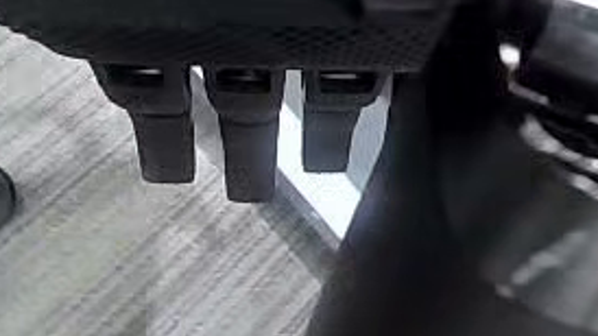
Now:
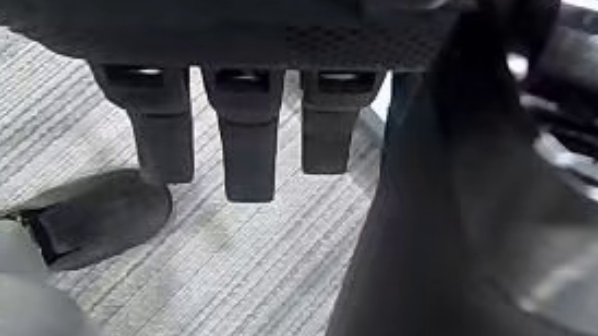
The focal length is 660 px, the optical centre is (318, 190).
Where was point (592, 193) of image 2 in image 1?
moved
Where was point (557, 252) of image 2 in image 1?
moved
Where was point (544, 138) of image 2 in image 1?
moved
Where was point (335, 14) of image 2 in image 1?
on the gripper
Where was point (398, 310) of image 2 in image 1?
on the gripper
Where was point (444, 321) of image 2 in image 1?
on the gripper
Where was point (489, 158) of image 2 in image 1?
on the gripper
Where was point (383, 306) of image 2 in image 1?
on the gripper
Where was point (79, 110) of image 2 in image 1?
out of view
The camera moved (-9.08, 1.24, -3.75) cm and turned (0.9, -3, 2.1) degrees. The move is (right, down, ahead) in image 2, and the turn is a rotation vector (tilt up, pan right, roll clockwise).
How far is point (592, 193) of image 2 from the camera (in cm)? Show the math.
Match in image 1: it moved, so can't triangulate
Estimated depth ≈ 7.5 cm
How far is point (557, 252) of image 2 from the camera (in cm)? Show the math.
Match in image 1: it moved, so can't triangulate
Estimated depth ≈ 7.8 cm
